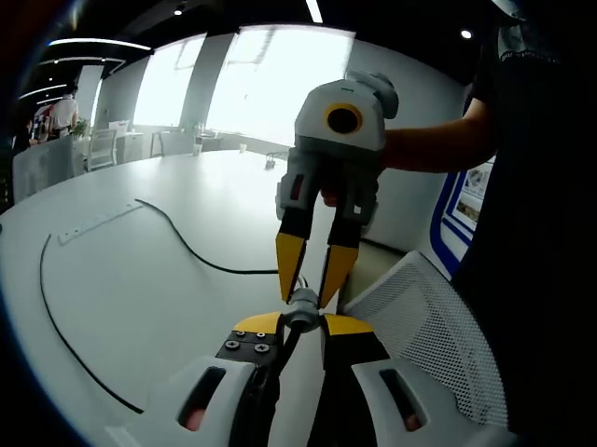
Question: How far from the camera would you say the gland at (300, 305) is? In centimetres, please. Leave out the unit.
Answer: 11.6

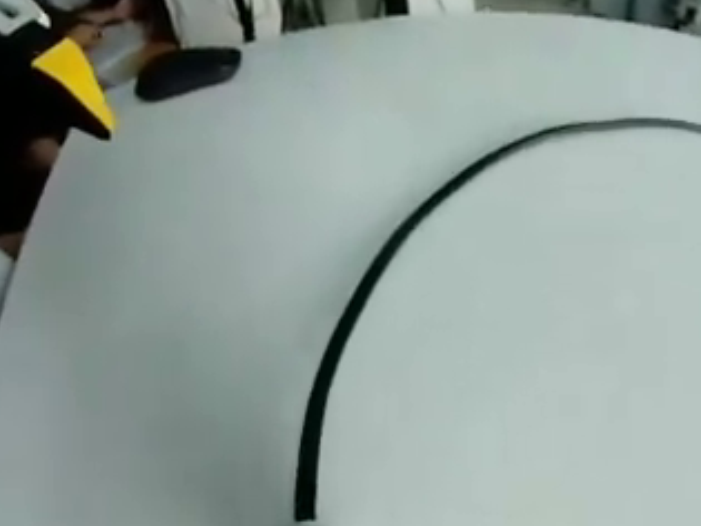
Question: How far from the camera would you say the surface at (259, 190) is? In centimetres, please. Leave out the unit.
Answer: 25.5

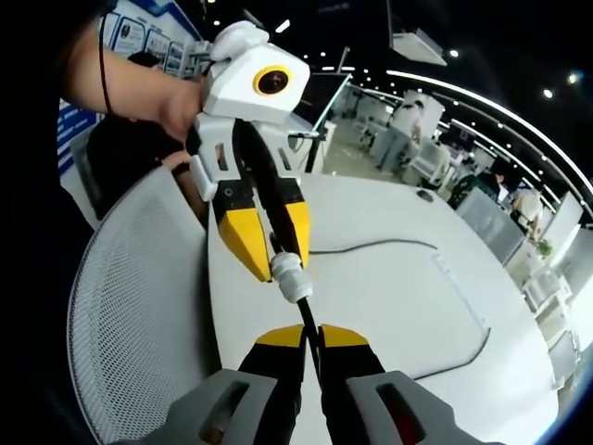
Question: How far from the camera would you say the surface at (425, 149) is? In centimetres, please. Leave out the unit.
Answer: 245.5

